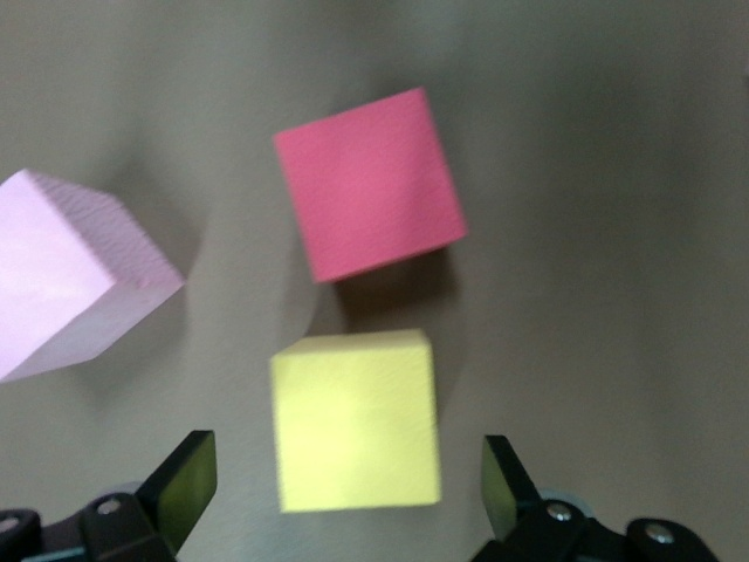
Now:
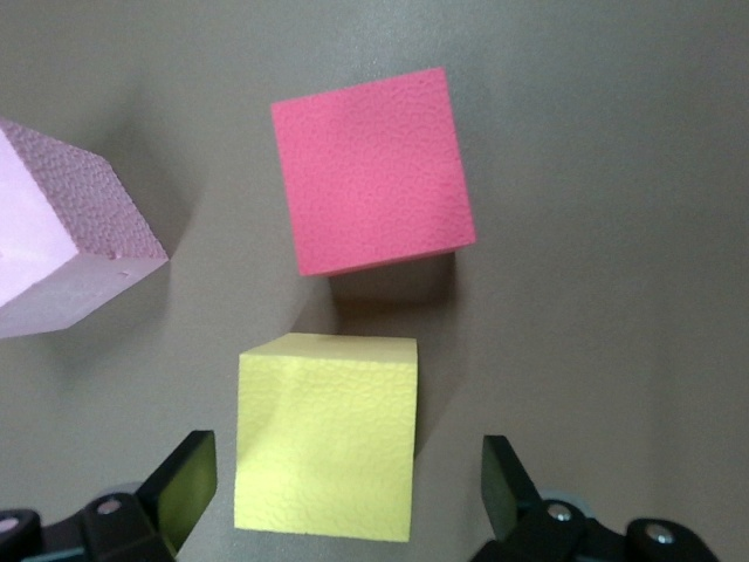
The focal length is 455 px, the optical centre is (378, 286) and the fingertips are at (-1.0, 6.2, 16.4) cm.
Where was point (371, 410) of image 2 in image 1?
[390, 393]
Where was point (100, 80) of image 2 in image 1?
[102, 125]
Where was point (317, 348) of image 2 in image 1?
[337, 344]
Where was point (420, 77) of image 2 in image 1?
[403, 98]
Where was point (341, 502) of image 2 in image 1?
[374, 477]
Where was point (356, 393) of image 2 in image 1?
[376, 380]
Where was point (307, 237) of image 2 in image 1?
[317, 248]
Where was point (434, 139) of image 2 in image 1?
[421, 151]
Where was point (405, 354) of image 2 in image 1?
[414, 341]
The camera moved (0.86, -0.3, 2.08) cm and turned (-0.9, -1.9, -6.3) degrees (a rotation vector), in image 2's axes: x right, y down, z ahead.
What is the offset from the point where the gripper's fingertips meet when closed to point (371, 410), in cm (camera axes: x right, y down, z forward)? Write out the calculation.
In image 1: (390, 393)
Lens distortion: small
Corrected for the turn = (390, 393) rotated by (0.9, 1.9, 6.3) degrees = (394, 387)
Shift in x = 394 - 371 = 23 px
Pixels from centre = 394 - 378 = 16 px
Depth = (focal length × move right - pixels from centre × move ahead) / shift = (455 × 0.86 - 16 × 2.08) / 23 = (391.3 - 33.28) / 23 = 358.02 / 23 = 15.6 cm
Right of the camera = (x - centre x) × depth / focal length = (371 - 378) × 15.6 / 455 = -0.2 cm
Down from the camera = (y - centre y) × depth / focal length = (410 - 286) × 15.6 / 455 = 4.3 cm
Offset = (right, down, depth) - fingertips = (-0.2, 4.3, 15.6) - (-1.0, 6.2, 16.4) = (0.8, -1.9, -0.8) cm
Between the fingers? no
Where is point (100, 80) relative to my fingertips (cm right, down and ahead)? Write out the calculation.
In image 1: (102, 125)
Lens distortion: small
Corrected for the turn = (102, 125) rotated by (0.9, 1.9, 6.3) degrees = (140, 92)
Shift in x = 140 - 100 = 40 px
Pixels from centre = 140 - 378 = -238 px
Depth = (focal length × move right - pixels from centre × move ahead) / shift = (455 × 0.86 - (-238) × 2.08) / 40 = (391.3 - (-495.04)) / 40 = 886.34 / 40 = 22.2 cm
Right of the camera ≈ -13.8 cm
Down from the camera ≈ -10.1 cm
Offset = (right, down, depth) - fingertips = (-13.8, -10.1, 22.2) - (-1.0, 6.2, 16.4) = (-12.8, -16.3, 5.8) cm
Between the fingers? no
